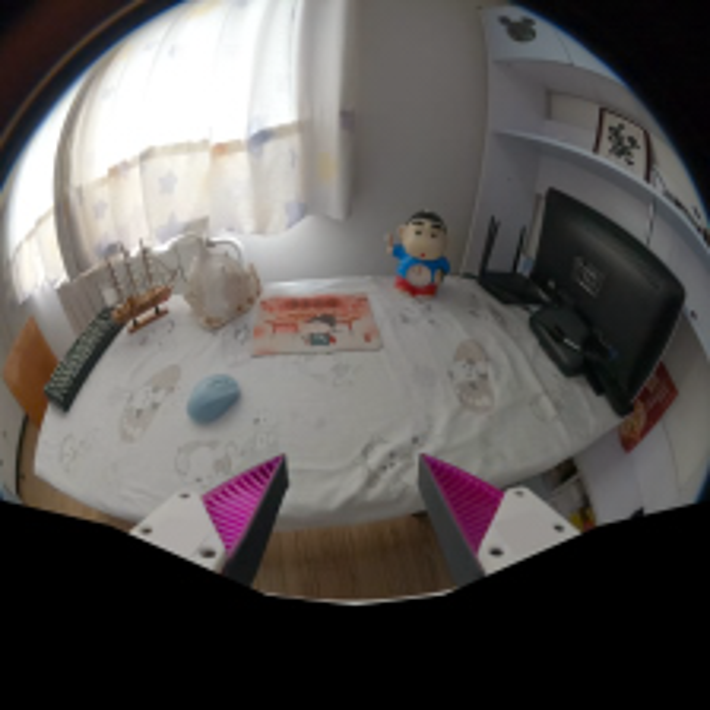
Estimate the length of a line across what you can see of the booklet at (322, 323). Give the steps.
Real size ≈ 27.1 cm
Opposite edges: (253, 327), (377, 320)
Size in the image = sqrt((377 - 253)^2 + (327 - 320)^2) = 124 px
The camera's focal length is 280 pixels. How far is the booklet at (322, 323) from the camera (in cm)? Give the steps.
Depth = focal length * real size / size in the image = 280 * 27.1 / 124 = 61.2 cm
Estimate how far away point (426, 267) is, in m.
0.63
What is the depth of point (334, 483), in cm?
34.8
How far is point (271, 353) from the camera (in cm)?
51.7
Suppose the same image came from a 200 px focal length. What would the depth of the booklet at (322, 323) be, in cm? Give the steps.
Depth = focal length * real size / size in the image = 200 * 27.1 / 124 = 43.7 cm
